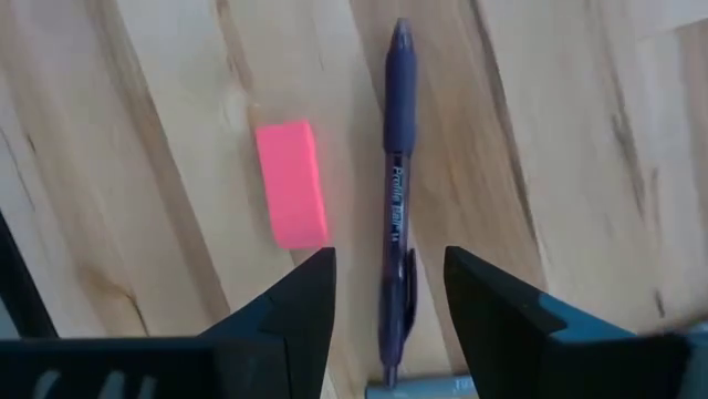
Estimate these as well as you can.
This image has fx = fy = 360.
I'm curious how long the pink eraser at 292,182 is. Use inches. The overall length of the pink eraser at 292,182 works out to 2.0 in.
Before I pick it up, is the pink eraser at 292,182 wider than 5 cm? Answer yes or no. No.
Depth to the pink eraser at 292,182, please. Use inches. From the viewpoint of this photo, the pink eraser at 292,182 is 5.4 in away.
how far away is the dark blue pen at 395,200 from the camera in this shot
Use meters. Along the camera's viewing axis, the dark blue pen at 395,200 is 0.134 m out.
